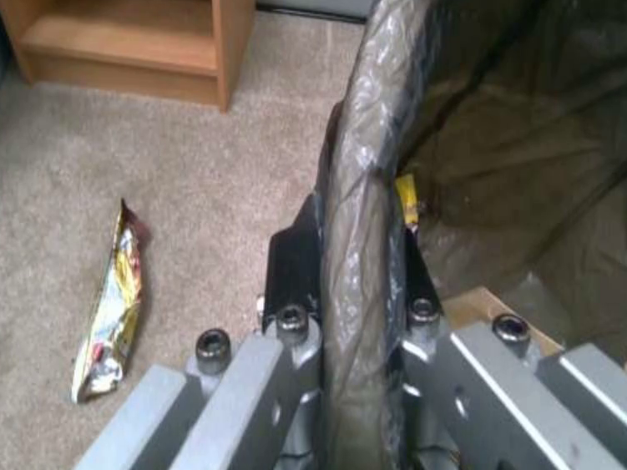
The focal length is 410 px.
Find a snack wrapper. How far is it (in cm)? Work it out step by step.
Location: (109, 295)
Endpoints: (97, 300), (141, 313)
Apparent size = sqrt((141 - 97)**2 + (313 - 300)**2) = 46 px
Actual size ~ 6.0 cm
Depth = focal length * actual size / apparent size = 410 * 6.0 / 46 = 53.5 cm
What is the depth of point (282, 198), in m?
0.676
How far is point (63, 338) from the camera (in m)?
0.517
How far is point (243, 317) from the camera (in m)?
0.554
